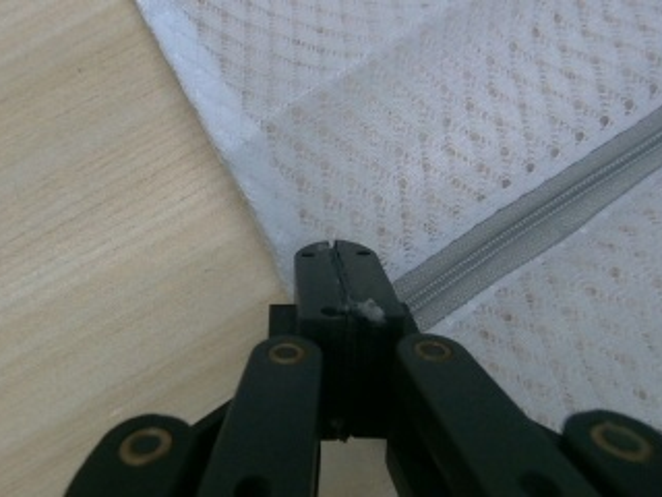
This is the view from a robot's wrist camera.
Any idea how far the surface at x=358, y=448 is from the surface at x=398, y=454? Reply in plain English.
Somewhere around 1.3 in.

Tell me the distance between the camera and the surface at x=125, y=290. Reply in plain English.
4.3 in, roughly.

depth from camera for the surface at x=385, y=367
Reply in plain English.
3.0 in.

